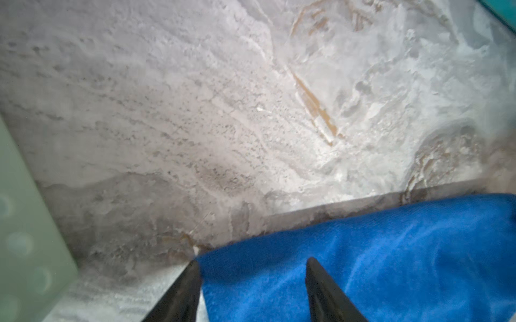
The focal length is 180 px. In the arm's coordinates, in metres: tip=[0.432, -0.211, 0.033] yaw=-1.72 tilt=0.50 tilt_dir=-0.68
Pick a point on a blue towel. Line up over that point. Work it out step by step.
Blue towel: at (420, 262)
Spot straight below the gripper: (244, 256)
Gap right in the image ~ 0.146 m
Gap up in the image ~ -0.025 m
Image right, in the arm's axes = (cos(yaw), sin(yaw)) = (cos(-1.72), sin(-1.72)) = (-0.149, -0.989)
Image up, in the arm's axes = (-sin(yaw), cos(yaw)) = (0.989, -0.149)
Move = gap right * image right + gap up * image up = 0.146 * (-0.149, -0.989) + (-0.025) * (0.989, -0.149) = (-0.046, -0.141) m
Goal = tip + move = (0.432, -0.211) + (-0.046, -0.141) = (0.386, -0.352) m
Distance to move = sqrt((-0.046)**2 + (-0.141)**2) = 0.148 m
Lined up before moving (within 0.02 m)? 0.148 >= 0.02, so no
